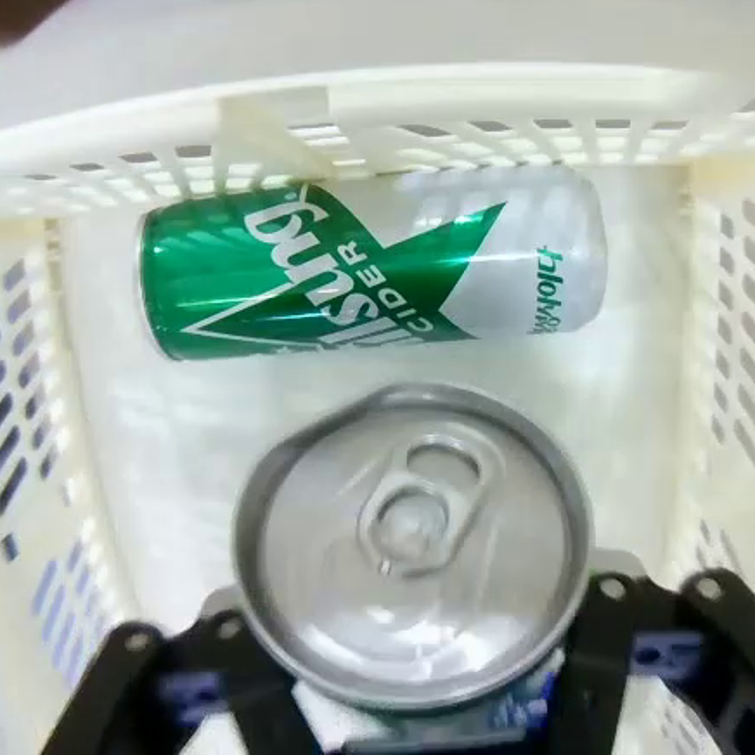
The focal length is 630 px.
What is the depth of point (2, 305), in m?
0.180
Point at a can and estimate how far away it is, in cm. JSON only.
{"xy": [400, 260], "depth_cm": 16.7}
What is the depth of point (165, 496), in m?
0.241
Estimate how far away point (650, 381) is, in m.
0.222
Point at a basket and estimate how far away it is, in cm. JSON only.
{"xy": [747, 407], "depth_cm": 17.0}
